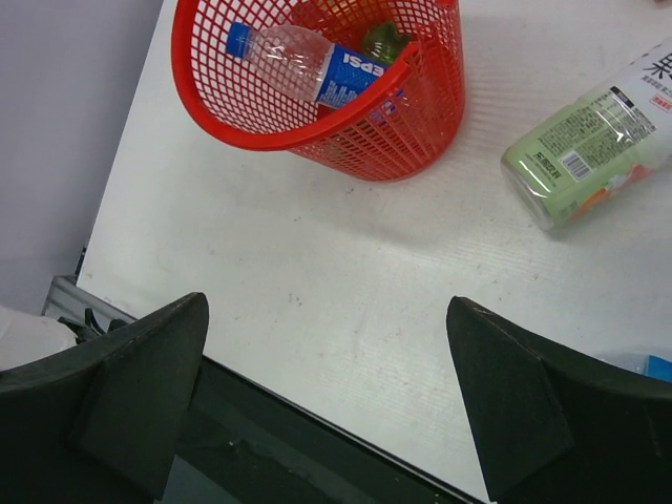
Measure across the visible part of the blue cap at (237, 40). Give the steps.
Real size ≈ 2.8 cm
Endpoints: (233, 56), (242, 25)
Apparent size = sqrt((242 - 233)^2 + (56 - 25)^2) = 32 px
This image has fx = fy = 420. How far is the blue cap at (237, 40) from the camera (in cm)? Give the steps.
Depth = focal length * real size / apparent size = 420 * 2.8 / 32 = 36.8 cm
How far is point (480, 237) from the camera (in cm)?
42.9
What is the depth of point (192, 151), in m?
0.640
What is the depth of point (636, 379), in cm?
7.5
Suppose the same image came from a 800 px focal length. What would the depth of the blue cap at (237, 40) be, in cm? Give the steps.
Depth = focal length * real size / apparent size = 800 * 2.8 / 32 = 70.0 cm
